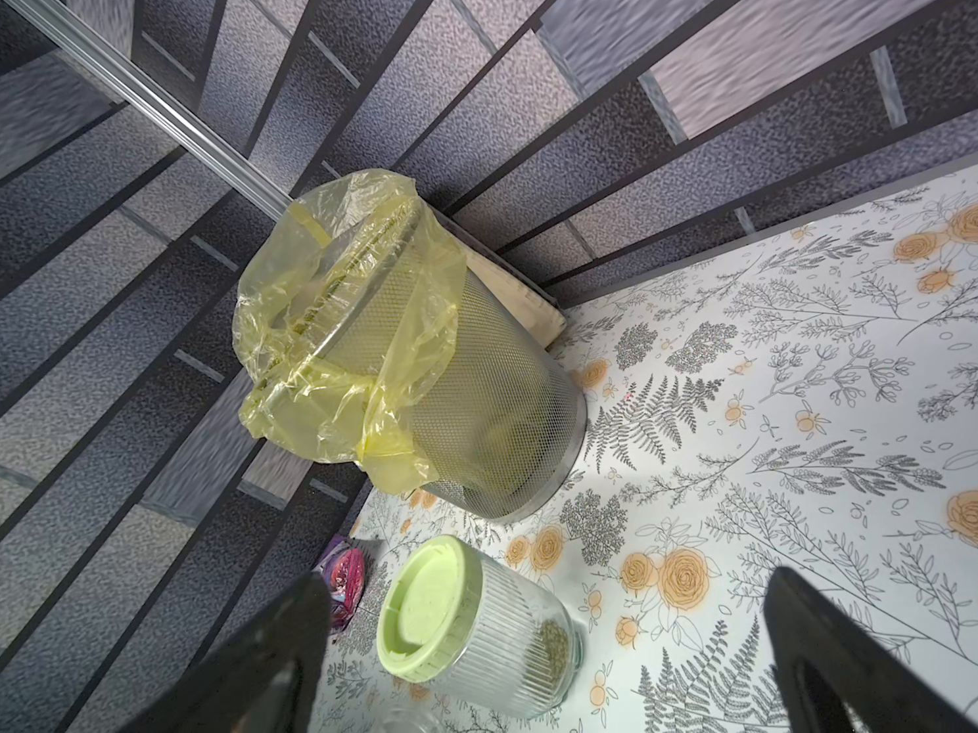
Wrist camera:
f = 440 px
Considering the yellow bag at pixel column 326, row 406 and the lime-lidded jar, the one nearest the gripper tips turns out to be the lime-lidded jar.
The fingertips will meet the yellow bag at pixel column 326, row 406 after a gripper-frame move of 16.2 cm to the left, 9.9 cm down and 21.1 cm forward.
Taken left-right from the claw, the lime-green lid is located 7.1 cm to the left.
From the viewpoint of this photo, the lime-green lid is 29.5 cm away.
